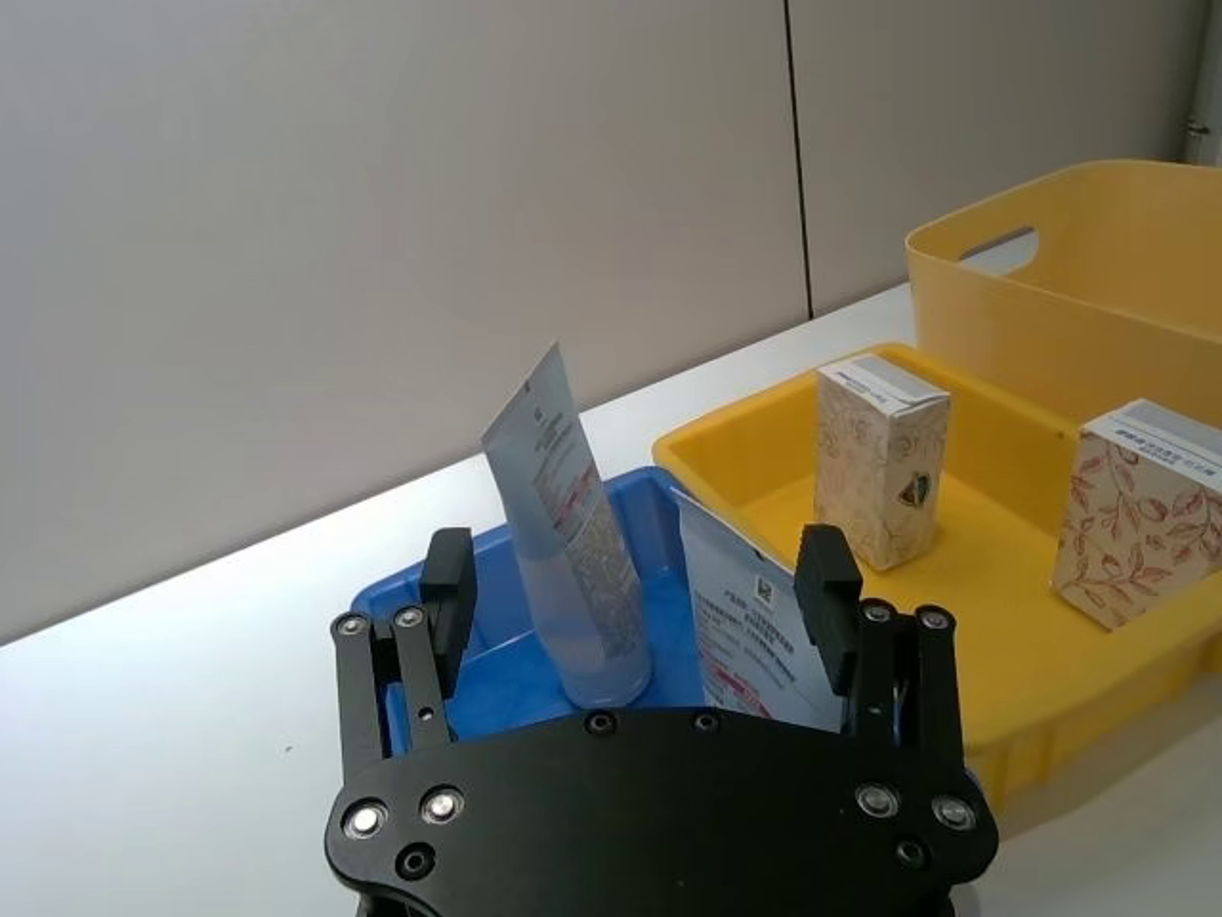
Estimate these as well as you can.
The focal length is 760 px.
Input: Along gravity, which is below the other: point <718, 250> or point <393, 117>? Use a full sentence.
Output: The one that's lower is point <718, 250>.
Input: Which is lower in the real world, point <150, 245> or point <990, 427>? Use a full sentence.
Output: The one that's lower is point <990, 427>.
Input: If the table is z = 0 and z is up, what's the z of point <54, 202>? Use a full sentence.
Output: Point <54, 202> is 234 mm above the table.
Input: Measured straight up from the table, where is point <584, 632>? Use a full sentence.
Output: Relative to the table, the height of point <584, 632> is 66 mm.
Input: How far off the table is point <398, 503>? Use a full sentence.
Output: Point <398, 503> is 0 mm above the table.
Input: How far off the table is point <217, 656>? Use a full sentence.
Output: Measured up from the table, point <217, 656> is at 0 mm.
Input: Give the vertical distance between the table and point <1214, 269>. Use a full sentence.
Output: Relative to the table, the height of point <1214, 269> is 60 mm.
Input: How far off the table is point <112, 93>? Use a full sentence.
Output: Measured up from the table, point <112, 93> is at 275 mm.
